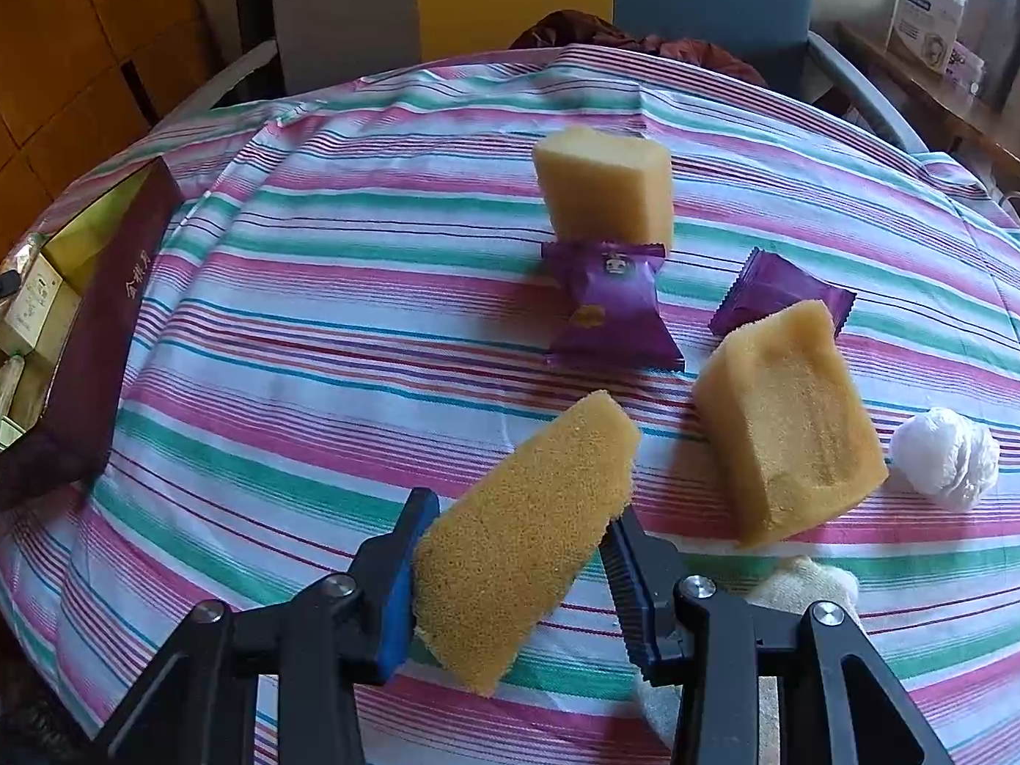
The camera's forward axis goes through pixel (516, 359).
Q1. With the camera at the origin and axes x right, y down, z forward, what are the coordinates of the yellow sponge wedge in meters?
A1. (0.002, 0.041, 0.089)

